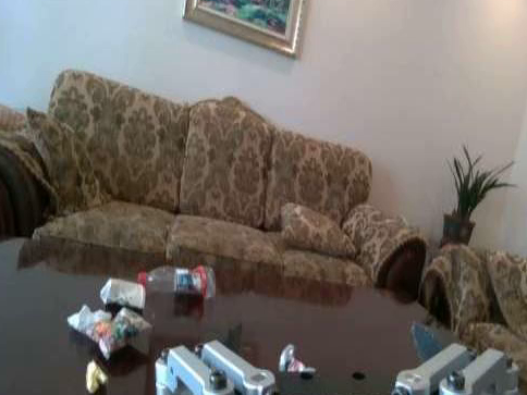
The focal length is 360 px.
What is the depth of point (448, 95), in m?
3.147
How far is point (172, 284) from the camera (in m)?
1.078
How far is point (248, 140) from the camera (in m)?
2.424
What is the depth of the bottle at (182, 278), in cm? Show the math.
True span ≈ 22.0 cm
Opposite edges: (139, 273), (214, 283)
Span in the image = √((214 − 139)² + (283 − 273)²) = 76 px
Distance = focal length × true span ÷ span in the image = 360 × 22.0 ÷ 76 = 104.2 cm
